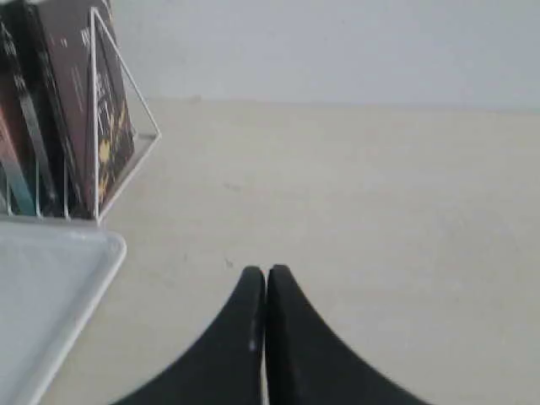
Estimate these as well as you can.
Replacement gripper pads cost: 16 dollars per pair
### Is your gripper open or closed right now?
My gripper looks closed, or very nearly so.

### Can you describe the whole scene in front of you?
I see a pale, mostly bare tabletop with a plain light wall or surface behind it. On the left, a white wire rack holds several dark books or cases upright, and part of a pale tray sits in front of it. Two dark gripper fingers reach in from the bottom of the view.

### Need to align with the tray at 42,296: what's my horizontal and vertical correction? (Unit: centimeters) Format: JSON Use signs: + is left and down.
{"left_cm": 18.6, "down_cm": 13.9}

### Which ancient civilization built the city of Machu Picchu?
The Inca

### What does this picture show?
It shows dark gripper fingers over a light tabletop, with a white wire rack of dark books or cases and part of a pale tray on the left.

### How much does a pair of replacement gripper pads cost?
16 dollars

